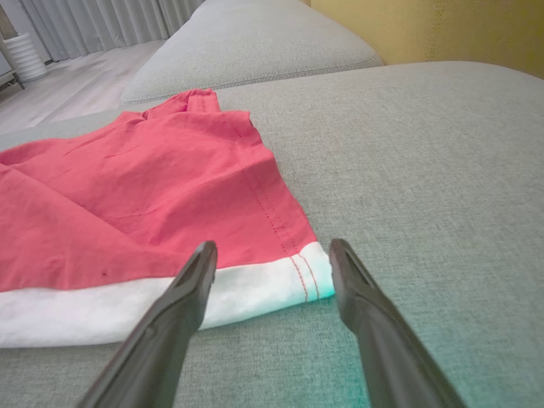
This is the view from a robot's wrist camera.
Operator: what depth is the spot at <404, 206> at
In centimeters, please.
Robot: 16.2 cm.
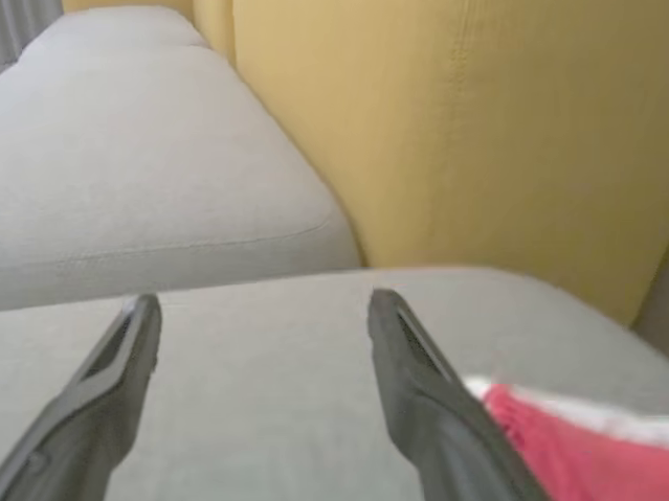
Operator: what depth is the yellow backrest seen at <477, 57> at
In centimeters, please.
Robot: 42.5 cm.
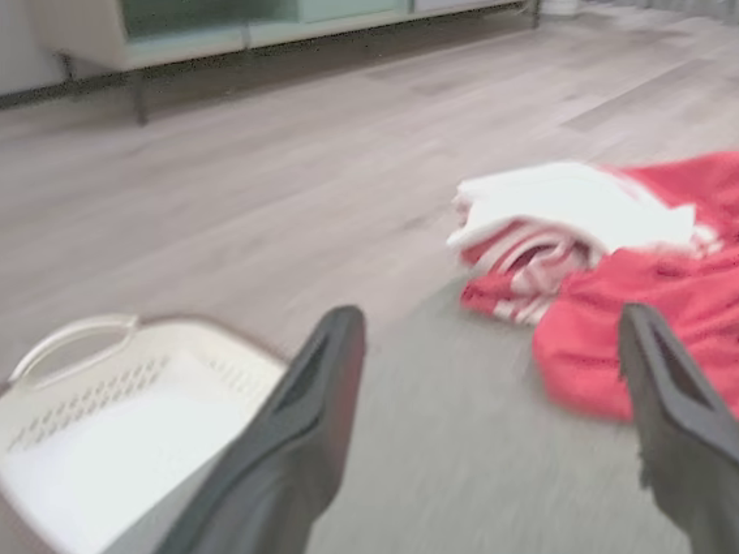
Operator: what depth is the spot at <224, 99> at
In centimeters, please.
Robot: 187.0 cm.
